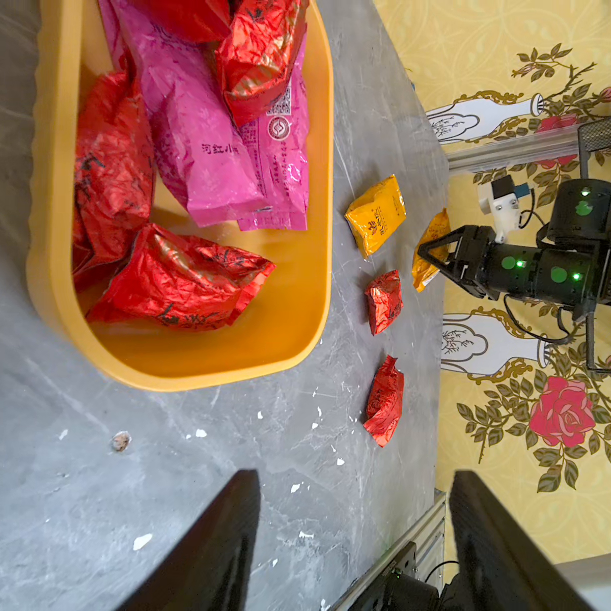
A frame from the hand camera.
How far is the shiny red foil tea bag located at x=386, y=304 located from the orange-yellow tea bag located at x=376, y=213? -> 104 mm
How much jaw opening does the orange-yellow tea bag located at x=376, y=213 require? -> 59 mm
